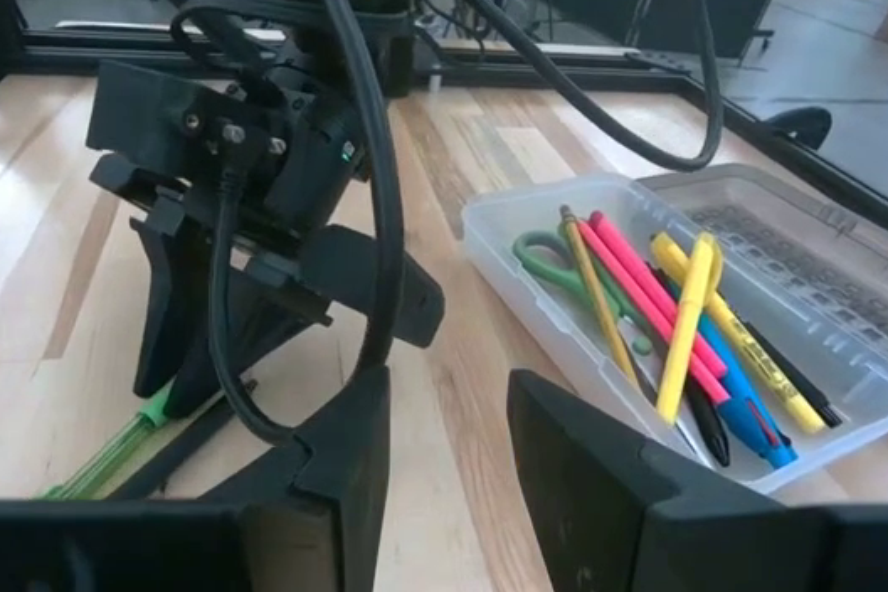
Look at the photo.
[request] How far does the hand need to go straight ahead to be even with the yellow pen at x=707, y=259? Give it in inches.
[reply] 7.9in forward.
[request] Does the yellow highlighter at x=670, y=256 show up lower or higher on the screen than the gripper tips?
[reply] In the picture, the yellow highlighter at x=670, y=256 appears higher than the gripper tips.
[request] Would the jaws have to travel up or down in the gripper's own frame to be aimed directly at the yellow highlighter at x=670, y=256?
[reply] It's down in the gripper's frame.
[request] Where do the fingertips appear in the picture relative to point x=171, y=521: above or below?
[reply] The fingertips appear above point x=171, y=521 in the picture.
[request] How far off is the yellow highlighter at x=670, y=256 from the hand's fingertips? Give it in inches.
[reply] 10.5in.
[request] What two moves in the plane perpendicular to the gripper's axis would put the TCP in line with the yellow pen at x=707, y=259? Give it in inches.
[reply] Move 6.4in right and 1.3in down.
